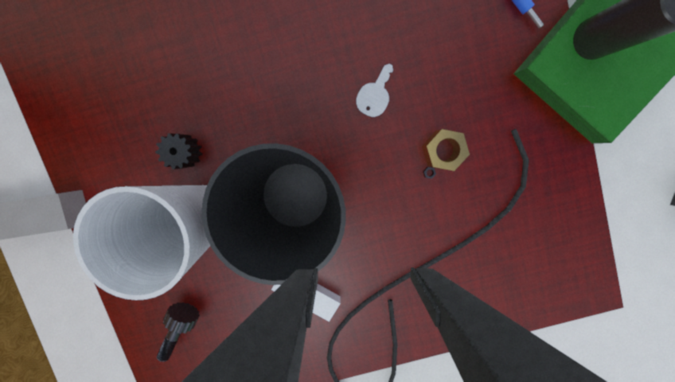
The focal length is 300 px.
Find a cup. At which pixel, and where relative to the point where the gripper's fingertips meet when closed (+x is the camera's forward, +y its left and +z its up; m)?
(273, 212), offset (0.148, 0.071, 0.015)

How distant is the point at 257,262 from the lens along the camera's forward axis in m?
0.211

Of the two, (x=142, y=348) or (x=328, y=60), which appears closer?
(x=328, y=60)

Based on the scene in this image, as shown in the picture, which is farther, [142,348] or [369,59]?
[142,348]

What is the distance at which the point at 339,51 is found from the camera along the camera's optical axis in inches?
10.25

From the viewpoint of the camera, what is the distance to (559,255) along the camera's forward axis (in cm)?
28.2

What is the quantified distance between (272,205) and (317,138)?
0.074 metres

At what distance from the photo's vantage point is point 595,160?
0.269 meters

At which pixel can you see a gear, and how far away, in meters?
[178, 150], 0.253 meters

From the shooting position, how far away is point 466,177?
0.896ft

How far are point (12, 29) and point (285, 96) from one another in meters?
0.246

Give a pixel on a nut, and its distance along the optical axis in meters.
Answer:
(433, 173), 0.269 meters

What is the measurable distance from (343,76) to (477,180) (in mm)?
153

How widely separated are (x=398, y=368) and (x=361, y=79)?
0.283 metres

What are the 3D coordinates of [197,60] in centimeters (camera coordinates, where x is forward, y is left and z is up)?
(26.4, 12.3, 11.4)

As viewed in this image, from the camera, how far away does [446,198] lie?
27.6cm

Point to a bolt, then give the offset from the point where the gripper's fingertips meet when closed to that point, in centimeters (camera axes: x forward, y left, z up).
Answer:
(176,325), offset (13.9, 15.6, -8.4)

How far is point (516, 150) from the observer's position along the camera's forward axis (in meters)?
0.269

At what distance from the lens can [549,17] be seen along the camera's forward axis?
25.3 centimetres

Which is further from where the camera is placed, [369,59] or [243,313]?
[243,313]

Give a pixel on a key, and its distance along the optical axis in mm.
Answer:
(375, 95), 261 mm

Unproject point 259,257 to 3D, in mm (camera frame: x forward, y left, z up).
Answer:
(217, 56, -48)
